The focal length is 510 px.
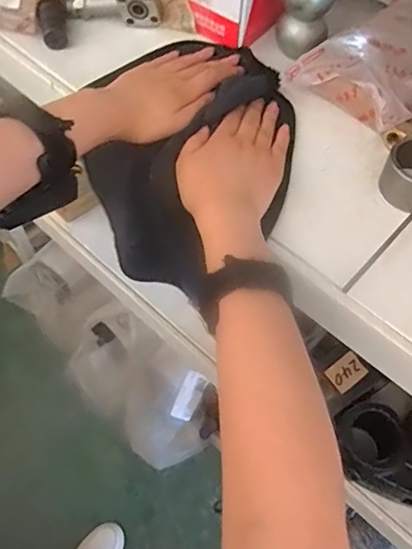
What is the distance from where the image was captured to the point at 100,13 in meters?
0.556

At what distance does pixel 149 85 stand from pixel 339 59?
0.575 ft

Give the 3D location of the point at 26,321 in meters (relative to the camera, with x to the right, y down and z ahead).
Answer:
(-0.541, 0.142, 1.586)

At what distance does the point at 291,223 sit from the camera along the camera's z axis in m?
0.418

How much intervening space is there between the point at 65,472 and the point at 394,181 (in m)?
1.328

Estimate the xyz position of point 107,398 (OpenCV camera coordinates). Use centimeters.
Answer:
(-19.3, 24.6, 103.0)

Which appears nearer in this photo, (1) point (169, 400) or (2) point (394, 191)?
(2) point (394, 191)

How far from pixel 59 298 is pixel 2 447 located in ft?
2.021

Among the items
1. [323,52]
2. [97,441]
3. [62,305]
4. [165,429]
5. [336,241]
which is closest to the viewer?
[336,241]

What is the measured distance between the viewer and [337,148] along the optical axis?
47.1cm

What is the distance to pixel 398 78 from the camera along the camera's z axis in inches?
18.09

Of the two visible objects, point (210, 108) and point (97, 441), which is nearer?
point (210, 108)

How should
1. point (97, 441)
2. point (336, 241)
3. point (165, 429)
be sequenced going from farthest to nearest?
point (97, 441) > point (165, 429) > point (336, 241)

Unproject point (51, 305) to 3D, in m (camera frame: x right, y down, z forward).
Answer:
(-0.341, 0.067, 1.162)

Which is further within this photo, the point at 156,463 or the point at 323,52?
the point at 156,463

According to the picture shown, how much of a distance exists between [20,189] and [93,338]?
0.783m

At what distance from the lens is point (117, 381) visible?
3.357 ft

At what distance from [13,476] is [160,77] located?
4.360ft

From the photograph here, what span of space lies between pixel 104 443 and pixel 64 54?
1174 millimetres

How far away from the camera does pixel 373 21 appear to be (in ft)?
1.637

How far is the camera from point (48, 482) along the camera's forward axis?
1451 millimetres

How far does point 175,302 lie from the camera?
797mm

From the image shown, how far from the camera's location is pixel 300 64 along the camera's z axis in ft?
1.575
